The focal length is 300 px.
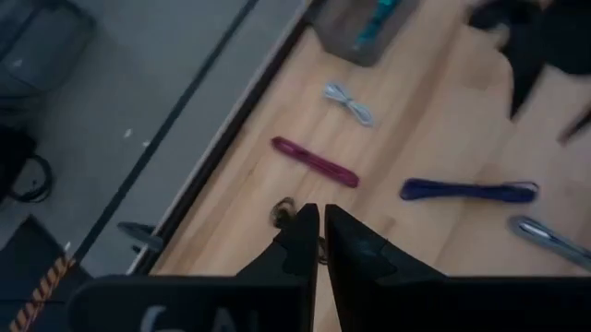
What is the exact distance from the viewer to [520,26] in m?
0.243

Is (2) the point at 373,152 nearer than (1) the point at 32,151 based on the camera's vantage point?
Yes

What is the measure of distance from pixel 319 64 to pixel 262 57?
4.193 ft

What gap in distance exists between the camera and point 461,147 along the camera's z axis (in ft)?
1.466

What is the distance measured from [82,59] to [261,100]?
92.53 inches

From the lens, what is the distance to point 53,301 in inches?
63.52

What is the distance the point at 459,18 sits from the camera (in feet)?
1.680

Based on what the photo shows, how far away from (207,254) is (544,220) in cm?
50.0

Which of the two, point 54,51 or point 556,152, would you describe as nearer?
point 556,152

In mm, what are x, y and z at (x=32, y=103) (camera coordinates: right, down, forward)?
(-1954, -482, 2182)

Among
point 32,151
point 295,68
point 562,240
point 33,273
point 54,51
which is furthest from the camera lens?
point 54,51

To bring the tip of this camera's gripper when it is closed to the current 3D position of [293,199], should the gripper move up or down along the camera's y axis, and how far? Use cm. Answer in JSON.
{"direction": "down", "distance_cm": 3.2}

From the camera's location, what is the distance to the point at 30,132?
2.118 m

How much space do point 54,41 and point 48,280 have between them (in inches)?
73.63

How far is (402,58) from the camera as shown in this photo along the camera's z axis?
52.0 cm

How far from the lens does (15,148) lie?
1.937 metres

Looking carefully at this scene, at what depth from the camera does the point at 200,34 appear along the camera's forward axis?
6.369 feet

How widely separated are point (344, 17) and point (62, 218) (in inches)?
79.46

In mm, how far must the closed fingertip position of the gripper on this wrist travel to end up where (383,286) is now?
53

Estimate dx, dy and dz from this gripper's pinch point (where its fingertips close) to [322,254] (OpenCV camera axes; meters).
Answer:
(0.027, 0.108, 0.337)

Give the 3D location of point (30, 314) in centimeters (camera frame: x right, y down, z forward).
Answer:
(-145.9, 79.9, 162.2)

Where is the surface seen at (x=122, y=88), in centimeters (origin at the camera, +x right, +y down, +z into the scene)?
(-117.5, -53.6, 198.7)

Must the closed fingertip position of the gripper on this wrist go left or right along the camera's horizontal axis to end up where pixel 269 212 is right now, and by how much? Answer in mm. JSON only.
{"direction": "left", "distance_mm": 58}

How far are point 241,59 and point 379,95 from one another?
57.07 inches

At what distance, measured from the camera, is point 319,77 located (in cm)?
55.5

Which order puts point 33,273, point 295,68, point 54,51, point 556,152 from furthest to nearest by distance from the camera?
point 54,51, point 33,273, point 295,68, point 556,152

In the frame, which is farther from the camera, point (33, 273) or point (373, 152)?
point (33, 273)
